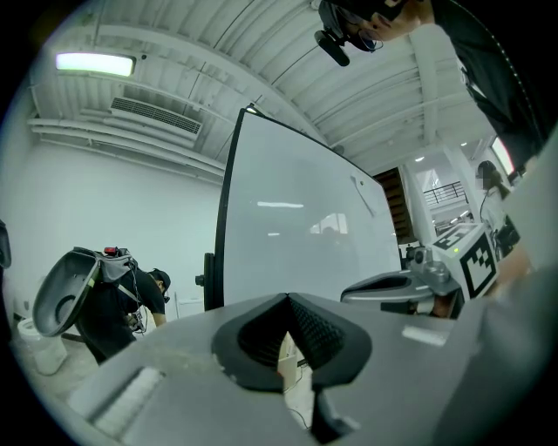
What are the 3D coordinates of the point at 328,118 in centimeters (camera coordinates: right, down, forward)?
(63.8, -140.2, 140.8)

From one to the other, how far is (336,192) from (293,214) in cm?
28.0

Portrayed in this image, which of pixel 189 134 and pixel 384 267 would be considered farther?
pixel 189 134

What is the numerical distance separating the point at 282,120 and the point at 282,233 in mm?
1761

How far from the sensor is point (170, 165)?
1615mm

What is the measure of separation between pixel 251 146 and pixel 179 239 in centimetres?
187.5

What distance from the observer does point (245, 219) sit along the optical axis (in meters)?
0.322

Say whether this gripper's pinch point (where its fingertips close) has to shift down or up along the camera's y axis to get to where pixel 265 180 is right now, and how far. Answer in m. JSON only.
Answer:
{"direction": "up", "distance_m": 0.185}

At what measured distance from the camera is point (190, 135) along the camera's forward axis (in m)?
1.283

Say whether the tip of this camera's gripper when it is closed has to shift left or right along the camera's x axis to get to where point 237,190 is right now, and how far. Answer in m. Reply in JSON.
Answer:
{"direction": "left", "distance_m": 0.120}

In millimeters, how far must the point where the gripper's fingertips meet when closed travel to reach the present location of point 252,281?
209

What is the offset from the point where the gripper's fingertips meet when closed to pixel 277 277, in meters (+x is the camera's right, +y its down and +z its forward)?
(-0.014, 0.083, 0.212)

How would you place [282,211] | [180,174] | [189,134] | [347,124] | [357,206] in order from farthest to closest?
[180,174] > [347,124] > [189,134] > [357,206] > [282,211]

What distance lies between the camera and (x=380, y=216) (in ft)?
2.458

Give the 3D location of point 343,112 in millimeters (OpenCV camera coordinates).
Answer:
(824, -1444, 1292)

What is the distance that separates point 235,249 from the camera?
291 mm

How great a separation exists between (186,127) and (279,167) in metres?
1.714

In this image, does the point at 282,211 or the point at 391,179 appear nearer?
the point at 282,211

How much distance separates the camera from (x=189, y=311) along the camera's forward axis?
135.9 cm

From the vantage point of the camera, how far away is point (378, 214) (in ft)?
2.426

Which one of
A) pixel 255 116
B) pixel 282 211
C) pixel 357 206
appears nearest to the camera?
pixel 282 211

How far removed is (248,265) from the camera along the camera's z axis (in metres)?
0.295

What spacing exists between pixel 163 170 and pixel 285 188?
2.362 metres

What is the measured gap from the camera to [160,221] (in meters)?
1.501

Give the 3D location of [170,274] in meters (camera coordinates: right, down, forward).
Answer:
(-1.500, 0.693, 1.427)

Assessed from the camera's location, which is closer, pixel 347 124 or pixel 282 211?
pixel 282 211

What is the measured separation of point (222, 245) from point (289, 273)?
18.5cm
